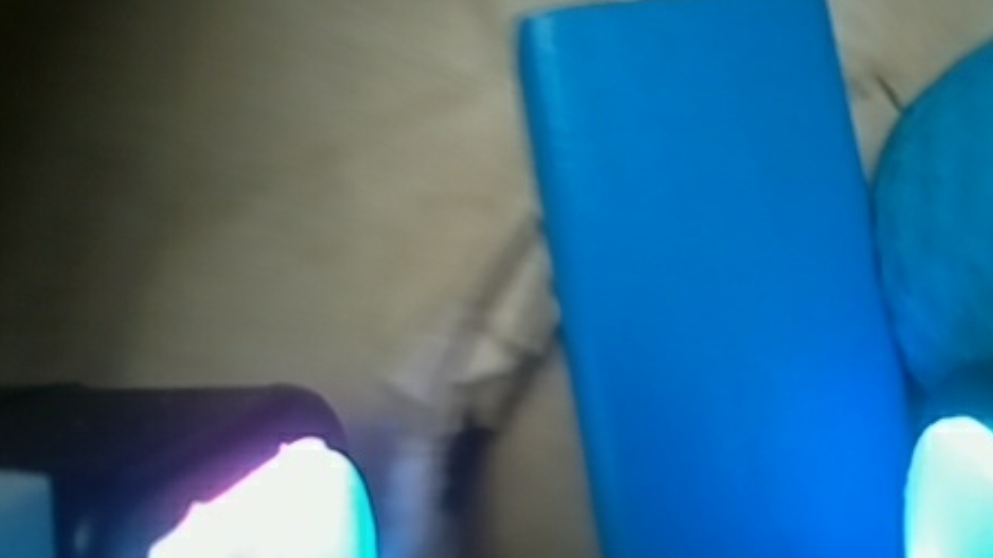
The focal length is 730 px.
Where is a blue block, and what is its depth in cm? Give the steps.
Pixel: (698, 162)
Opposite edges: (570, 365), (881, 309)
Span in pixels = sqrt((881 - 570)^2 + (365 - 309)^2) = 316 px
Real span ≈ 2.8 cm
Distance = focal length * real span / span in pixels = 730 * 2.8 / 316 = 6.5 cm
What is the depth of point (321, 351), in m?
0.081
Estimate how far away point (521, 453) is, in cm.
7.8
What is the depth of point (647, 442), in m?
0.061
